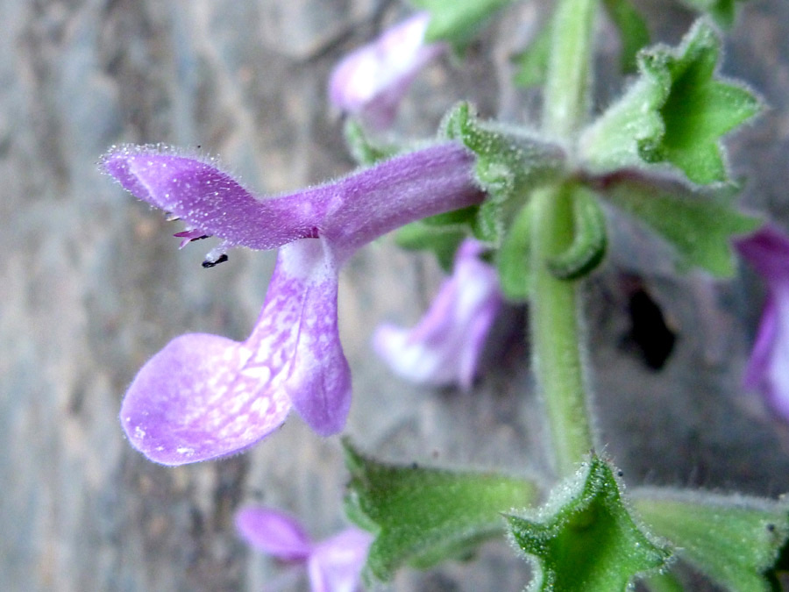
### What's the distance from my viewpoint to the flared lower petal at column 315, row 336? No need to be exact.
4 cm

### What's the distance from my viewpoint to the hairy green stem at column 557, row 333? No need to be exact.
6 cm

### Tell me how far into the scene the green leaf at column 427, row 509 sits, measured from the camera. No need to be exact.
5 cm

